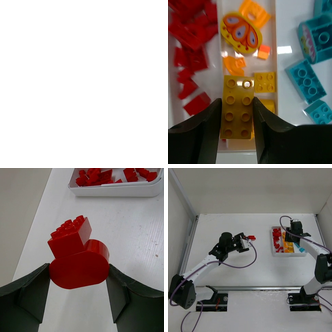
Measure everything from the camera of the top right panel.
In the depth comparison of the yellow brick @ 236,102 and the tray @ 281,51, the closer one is the yellow brick.
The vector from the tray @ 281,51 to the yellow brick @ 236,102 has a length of 5.1 inches.
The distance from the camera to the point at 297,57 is 8.8 inches.
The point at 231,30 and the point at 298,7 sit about 4.5 inches from each other.
